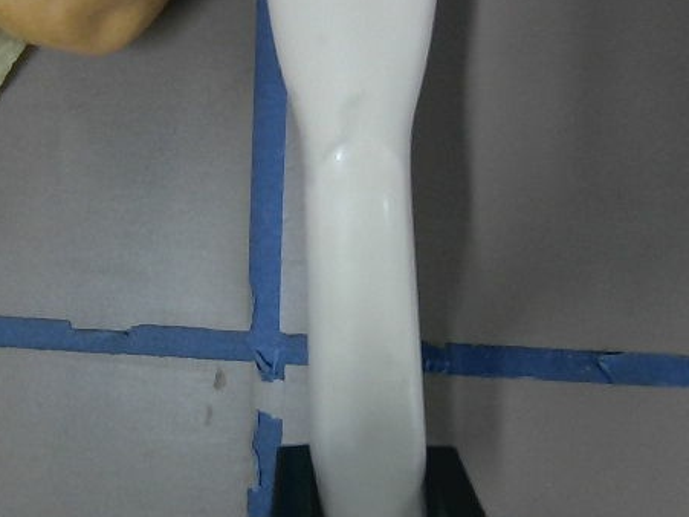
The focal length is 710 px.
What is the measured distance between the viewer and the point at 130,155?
0.21 meters

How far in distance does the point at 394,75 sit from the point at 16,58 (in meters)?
0.13

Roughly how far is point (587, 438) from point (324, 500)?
0.377ft

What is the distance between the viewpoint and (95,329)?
0.730ft

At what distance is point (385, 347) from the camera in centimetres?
13.9

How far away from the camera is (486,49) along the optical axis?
0.678 ft

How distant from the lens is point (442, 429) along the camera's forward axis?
0.22 m

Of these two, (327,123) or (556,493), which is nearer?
(327,123)

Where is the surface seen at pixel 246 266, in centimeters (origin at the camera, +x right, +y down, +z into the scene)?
(-3.0, 0.3, 21.8)

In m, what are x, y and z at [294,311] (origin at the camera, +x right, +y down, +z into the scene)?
(-0.016, 0.016, 0.220)

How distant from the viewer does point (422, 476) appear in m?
0.14

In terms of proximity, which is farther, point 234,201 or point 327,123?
point 234,201

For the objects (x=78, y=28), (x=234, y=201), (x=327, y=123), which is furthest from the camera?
(x=234, y=201)

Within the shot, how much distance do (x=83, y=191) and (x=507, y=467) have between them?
0.16m

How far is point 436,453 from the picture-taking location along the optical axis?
0.510 ft

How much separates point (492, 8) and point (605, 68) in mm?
37

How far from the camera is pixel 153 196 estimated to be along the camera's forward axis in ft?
0.71
